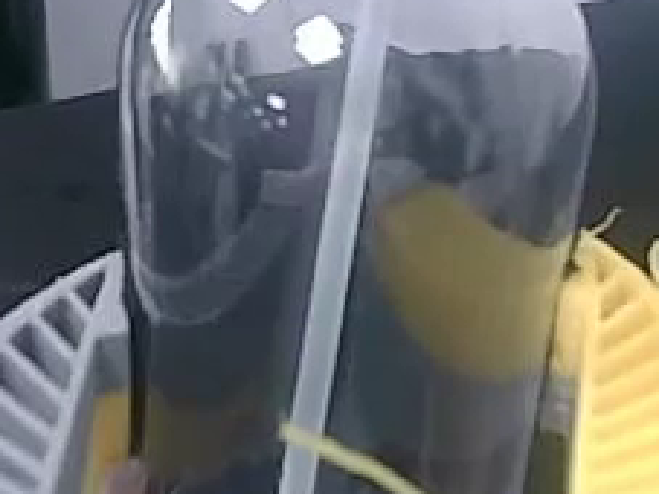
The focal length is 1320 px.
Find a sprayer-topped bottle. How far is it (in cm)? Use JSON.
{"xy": [355, 65], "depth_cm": 10.3}
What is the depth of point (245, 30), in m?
0.107
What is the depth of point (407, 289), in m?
0.108
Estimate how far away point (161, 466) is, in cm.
11.9
